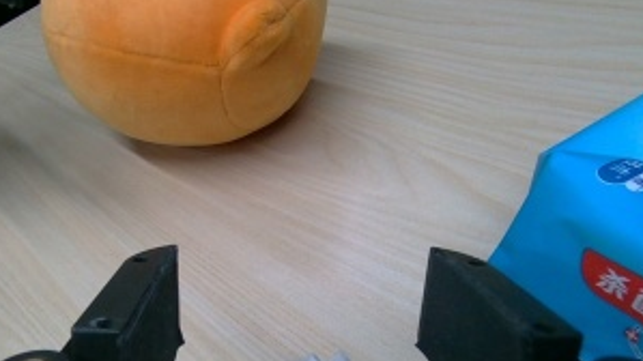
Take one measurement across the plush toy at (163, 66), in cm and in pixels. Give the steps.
Physical size ≈ 12.4 cm
Edges: (54, 66), (312, 66)
Size in pixels = 312 − 54 = 258 px
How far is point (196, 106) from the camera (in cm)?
21.1
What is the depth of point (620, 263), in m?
0.097
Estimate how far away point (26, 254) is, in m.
0.242
